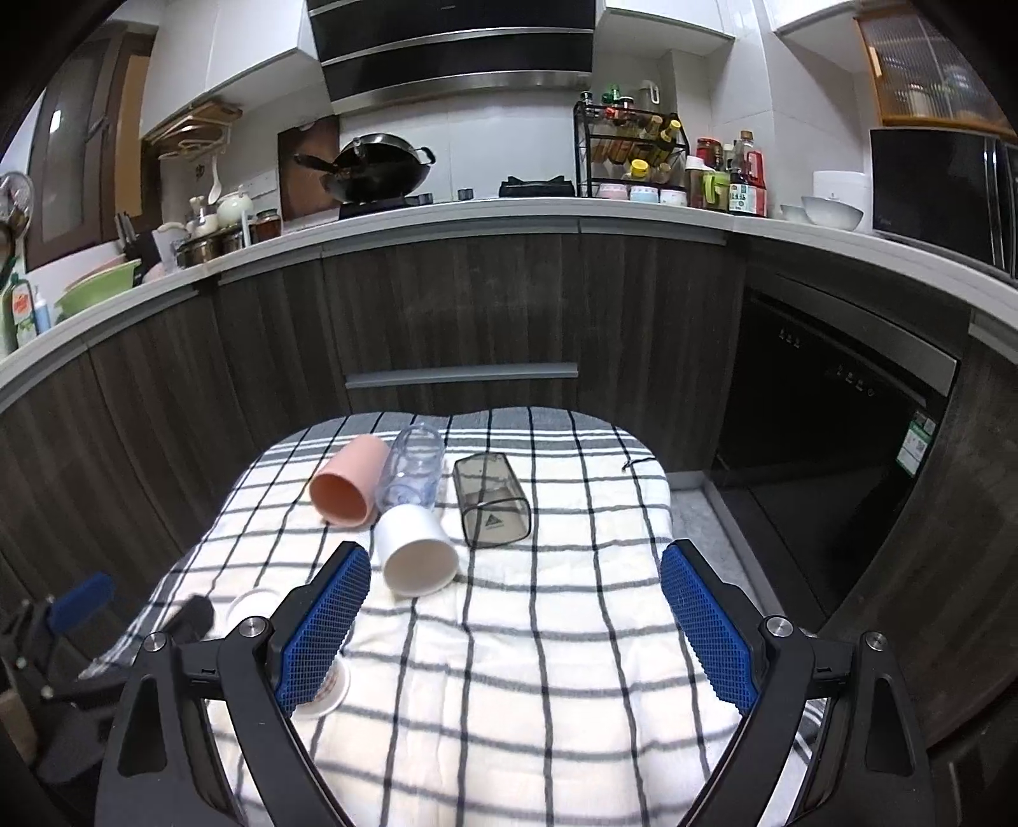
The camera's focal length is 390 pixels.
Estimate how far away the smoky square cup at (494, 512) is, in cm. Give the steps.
Real size ≈ 10.2 cm
Edges: (483, 452), (501, 545)
Size in pixels = sqrt((501 - 483)^2 + (545 - 452)^2) = 95 px
Distance from the camera = focal length * real size / size in pixels = 390 * 10.2 / 95 = 41.9 cm
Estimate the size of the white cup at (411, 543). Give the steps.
Real size ≈ 8.5 cm
Edges: (397, 505), (431, 593)
Size in pixels = sqrt((431 - 397)^2 + (593 - 505)^2) = 94 px
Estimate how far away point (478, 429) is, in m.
0.580
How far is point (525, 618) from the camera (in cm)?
30.6
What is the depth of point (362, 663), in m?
0.262
